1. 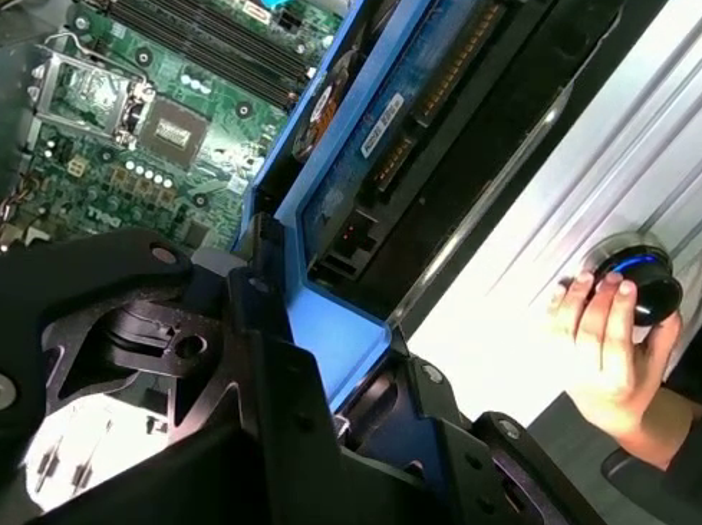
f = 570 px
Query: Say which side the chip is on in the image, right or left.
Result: left
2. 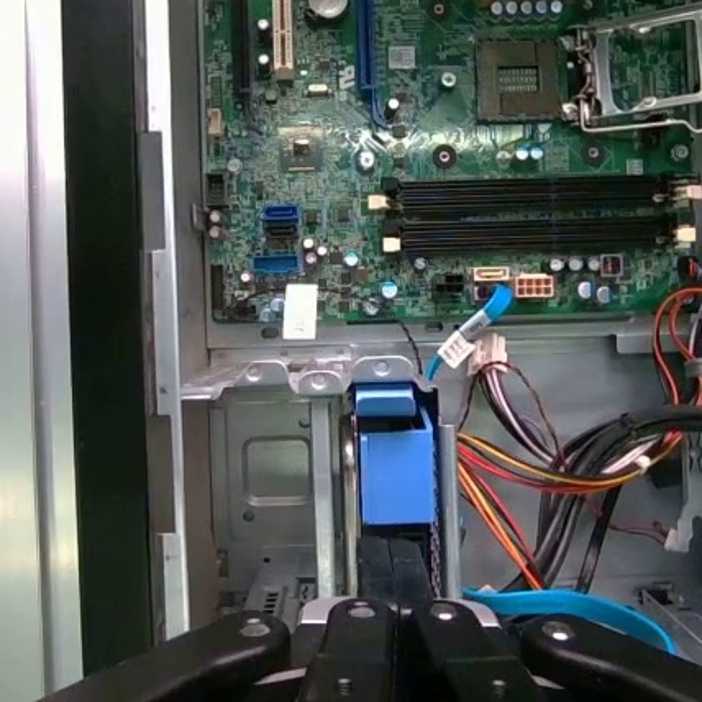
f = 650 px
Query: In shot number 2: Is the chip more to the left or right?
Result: right
